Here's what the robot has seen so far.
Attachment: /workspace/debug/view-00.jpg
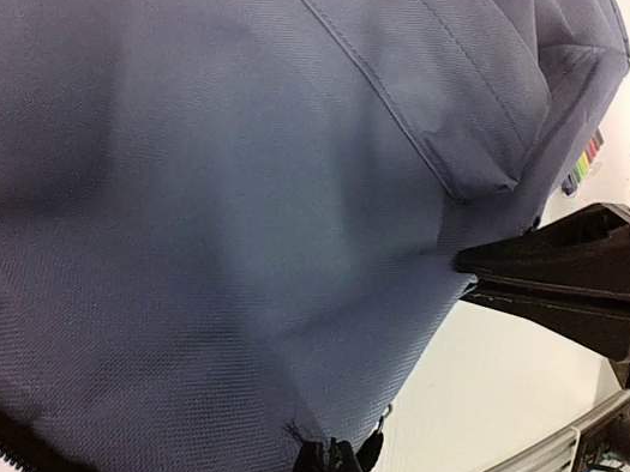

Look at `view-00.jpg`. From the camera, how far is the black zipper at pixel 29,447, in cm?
I'd estimate 8.2 cm.
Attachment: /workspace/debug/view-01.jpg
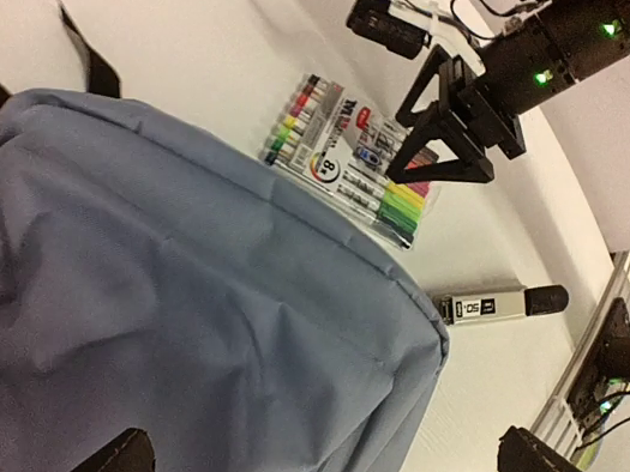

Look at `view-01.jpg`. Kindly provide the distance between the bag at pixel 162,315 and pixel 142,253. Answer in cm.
~3.0 cm
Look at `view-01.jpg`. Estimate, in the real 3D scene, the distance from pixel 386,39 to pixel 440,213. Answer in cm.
Looks like 18.4 cm.
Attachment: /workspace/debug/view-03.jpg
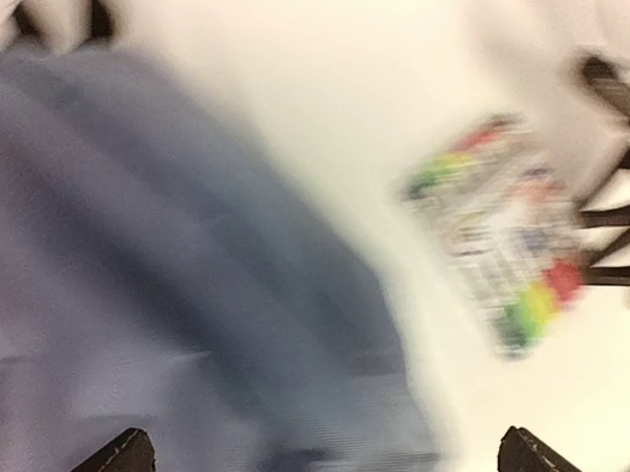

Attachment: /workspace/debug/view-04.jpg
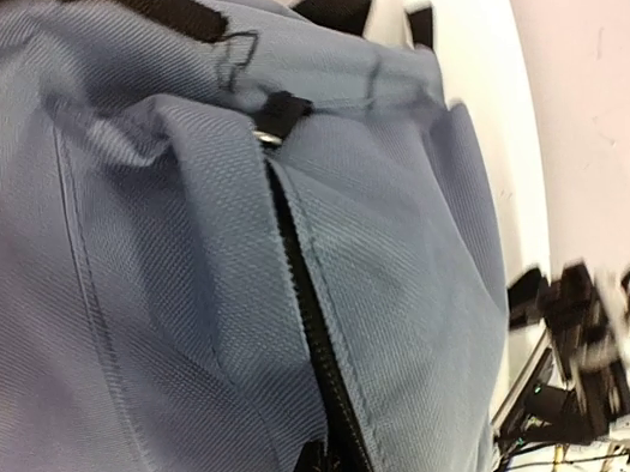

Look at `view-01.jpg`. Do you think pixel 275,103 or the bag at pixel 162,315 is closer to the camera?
I'd say the bag at pixel 162,315.
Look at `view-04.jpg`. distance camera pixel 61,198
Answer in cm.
Pixel 61,198 sits about 11.1 cm away.
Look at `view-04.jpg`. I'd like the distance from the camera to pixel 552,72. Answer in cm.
Roughly 48.1 cm.
